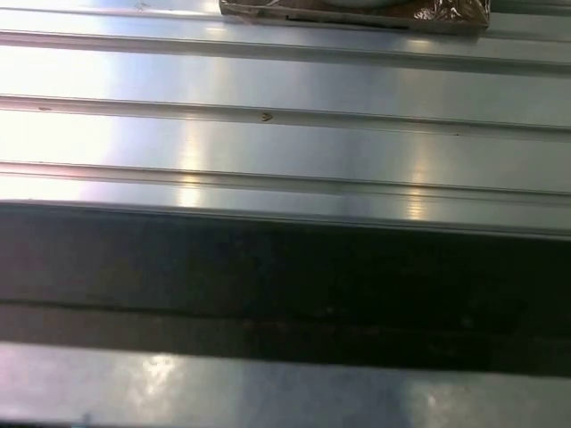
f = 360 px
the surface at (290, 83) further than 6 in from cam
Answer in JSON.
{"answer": true}
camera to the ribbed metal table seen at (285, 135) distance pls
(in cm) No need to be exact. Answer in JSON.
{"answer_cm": 21}
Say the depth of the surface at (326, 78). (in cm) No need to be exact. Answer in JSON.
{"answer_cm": 21}
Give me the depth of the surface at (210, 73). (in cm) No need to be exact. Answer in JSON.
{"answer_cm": 21}
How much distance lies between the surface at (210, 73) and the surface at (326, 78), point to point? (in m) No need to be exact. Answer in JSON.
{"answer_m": 0.07}
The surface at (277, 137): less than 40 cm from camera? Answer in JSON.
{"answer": true}
